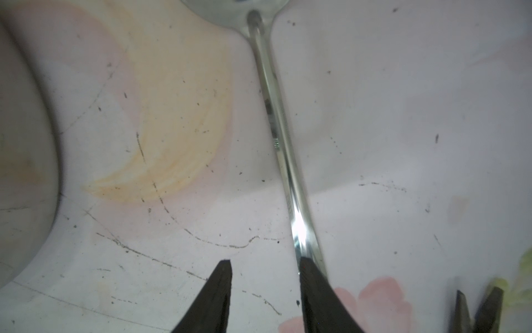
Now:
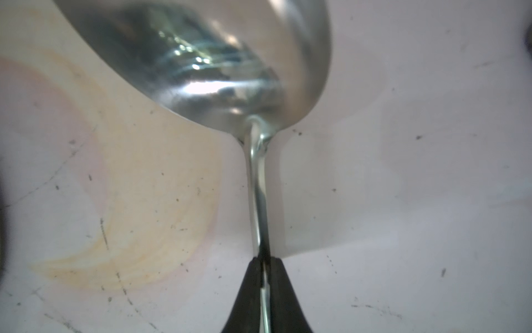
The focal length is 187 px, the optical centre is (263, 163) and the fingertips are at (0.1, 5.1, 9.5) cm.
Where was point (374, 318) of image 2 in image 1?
[381, 195]
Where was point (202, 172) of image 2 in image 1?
[216, 74]
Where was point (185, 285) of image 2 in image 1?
[212, 186]
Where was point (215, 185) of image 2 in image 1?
[228, 85]
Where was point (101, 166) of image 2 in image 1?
[133, 83]
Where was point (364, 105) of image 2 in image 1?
out of view
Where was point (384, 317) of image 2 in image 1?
[390, 192]
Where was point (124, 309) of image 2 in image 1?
[162, 218]
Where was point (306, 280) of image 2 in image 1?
[316, 165]
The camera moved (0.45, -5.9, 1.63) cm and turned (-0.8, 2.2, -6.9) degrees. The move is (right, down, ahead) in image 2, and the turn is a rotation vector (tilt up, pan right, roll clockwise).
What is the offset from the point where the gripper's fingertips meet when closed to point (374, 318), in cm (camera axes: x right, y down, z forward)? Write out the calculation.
In image 1: (381, 195)
Lens distortion: small
With the camera's turn undone = (381, 195) rotated by (0.8, -2.2, 6.9) degrees = (367, 205)
Disparity in y = 205 - 318 = -113 px
Pixels from centre = 205 - 163 = 42 px
Depth = (focal length * move down - pixels from centre * move ahead) / disparity = (187 * (-5.9) - 42 * 1.63) / (-113) = (-1103.3 - 68.46) / (-113) = -1171.76 / (-113) = 10.4 cm
Right of the camera ~ 6.2 cm
Down from the camera ~ 8.1 cm
From the fingertips = (right, down, depth) - fingertips = (6.2, 8.1, 10.4) - (0.1, 5.1, 9.5) = (6.1, 3.0, 0.9) cm
Would the fingertips close on that exact spot? no
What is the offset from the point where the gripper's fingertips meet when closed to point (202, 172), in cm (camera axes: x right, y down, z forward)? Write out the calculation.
In image 1: (216, 74)
Lens distortion: small
With the camera's turn undone = (216, 74) rotated by (0.8, -2.2, 6.9) degrees = (219, 64)
Disparity in y = 64 - 172 = -108 px
Pixels from centre = 64 - 163 = -99 px
Depth = (focal length * move down - pixels from centre * move ahead) / disparity = (187 * (-5.9) - (-99) * 1.63) / (-108) = (-1103.3 - (-161.37)) / (-108) = -941.93 / (-108) = 8.7 cm
Right of the camera = (x - centre x) * depth / focal length = (202 - 263) * 8.7 / 187 = -2.8 cm
Down from the camera = (y - centre y) * depth / focal length = (172 - 163) * 8.7 / 187 = 0.4 cm
From the fingertips = (right, down, depth) - fingertips = (-2.8, 0.4, 8.7) - (0.1, 5.1, 9.5) = (-2.9, -4.7, -0.8) cm
Would the fingertips close on that exact spot? no
